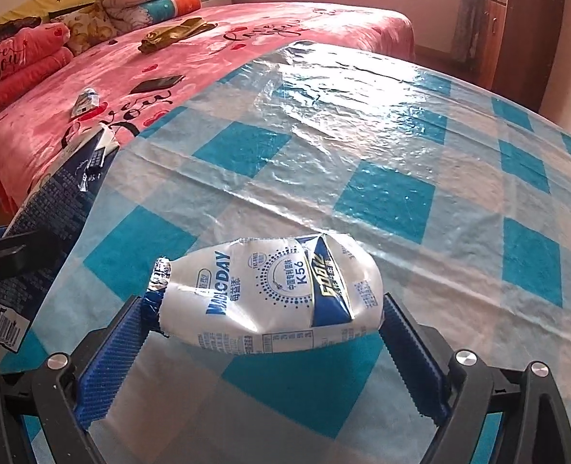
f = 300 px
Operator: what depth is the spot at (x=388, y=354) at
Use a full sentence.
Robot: The distance between the lens and the spot at (x=388, y=354) is 4.8 in.
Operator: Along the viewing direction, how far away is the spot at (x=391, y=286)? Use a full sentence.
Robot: The spot at (x=391, y=286) lies at roughly 5.7 in from the camera.
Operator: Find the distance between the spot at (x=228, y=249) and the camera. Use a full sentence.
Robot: Along the camera's viewing axis, the spot at (x=228, y=249) is 4.8 in out.
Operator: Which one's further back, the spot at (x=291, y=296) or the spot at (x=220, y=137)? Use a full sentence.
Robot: Given the spot at (x=291, y=296) and the spot at (x=220, y=137), the farther one from the lens is the spot at (x=220, y=137).
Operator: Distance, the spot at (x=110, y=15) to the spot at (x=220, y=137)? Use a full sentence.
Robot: A string stretched from the spot at (x=110, y=15) to the spot at (x=220, y=137) would measure 81.7 in.
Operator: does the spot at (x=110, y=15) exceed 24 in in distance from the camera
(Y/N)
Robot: Y.
